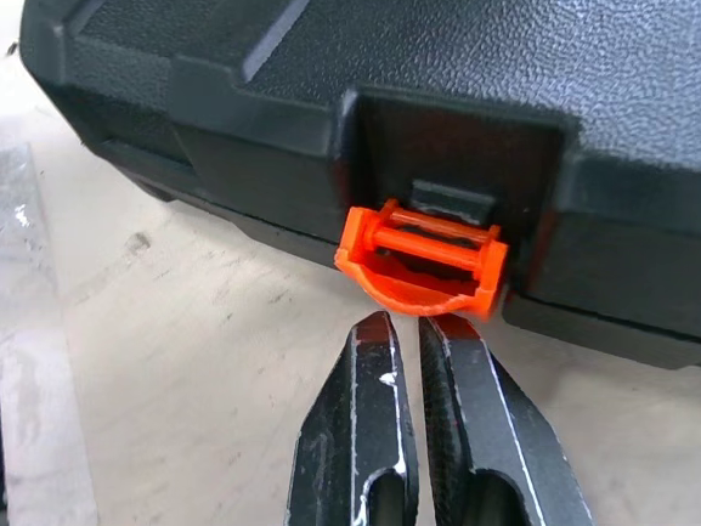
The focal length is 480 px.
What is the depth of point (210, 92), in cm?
8.6
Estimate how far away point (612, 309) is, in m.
0.09
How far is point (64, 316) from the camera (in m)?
0.15
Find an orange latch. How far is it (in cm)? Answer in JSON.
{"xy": [424, 256], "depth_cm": 8.3}
